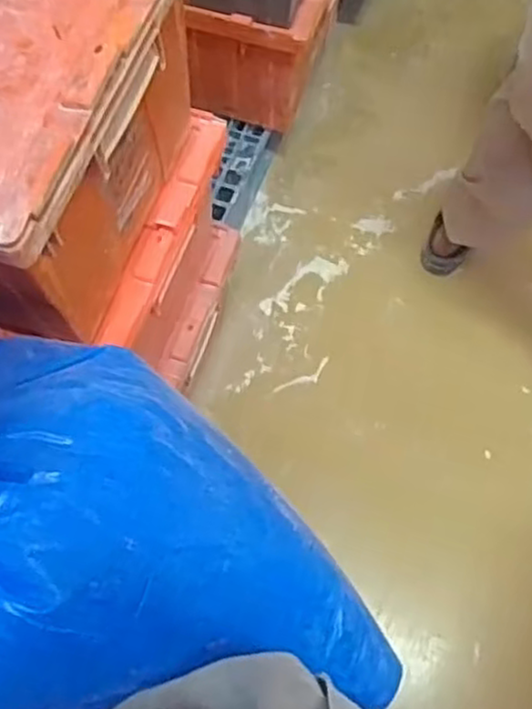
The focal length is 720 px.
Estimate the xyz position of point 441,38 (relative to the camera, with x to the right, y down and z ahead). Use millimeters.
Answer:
(456, -828, 1854)

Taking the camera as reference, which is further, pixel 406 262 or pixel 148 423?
pixel 406 262

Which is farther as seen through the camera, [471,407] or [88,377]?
[471,407]

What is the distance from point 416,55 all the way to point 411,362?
33.22 inches

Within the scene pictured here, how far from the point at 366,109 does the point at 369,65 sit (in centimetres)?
13.9

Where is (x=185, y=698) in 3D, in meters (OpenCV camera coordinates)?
(-0.047, 0.195, 0.428)

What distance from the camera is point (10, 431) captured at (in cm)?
50.4

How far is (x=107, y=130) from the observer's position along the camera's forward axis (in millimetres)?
642

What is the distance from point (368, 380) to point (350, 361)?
55 mm

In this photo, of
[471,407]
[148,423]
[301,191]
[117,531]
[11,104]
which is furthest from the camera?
[301,191]

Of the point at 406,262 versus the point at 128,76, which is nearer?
the point at 128,76

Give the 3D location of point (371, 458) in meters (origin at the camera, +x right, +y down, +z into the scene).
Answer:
(0.215, 0.209, 1.527)

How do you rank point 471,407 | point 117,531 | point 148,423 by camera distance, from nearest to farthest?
1. point 117,531
2. point 148,423
3. point 471,407

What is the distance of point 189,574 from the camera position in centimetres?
52.4

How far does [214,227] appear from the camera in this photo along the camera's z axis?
127.9cm

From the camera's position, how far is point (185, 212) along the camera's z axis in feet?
3.14

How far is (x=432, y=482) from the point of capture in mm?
1512

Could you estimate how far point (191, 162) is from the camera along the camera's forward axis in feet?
3.12

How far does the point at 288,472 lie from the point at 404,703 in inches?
18.10

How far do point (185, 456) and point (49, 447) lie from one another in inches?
4.41

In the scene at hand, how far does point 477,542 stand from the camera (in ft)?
4.81

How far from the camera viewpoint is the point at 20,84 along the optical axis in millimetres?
632

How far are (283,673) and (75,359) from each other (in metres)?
0.30
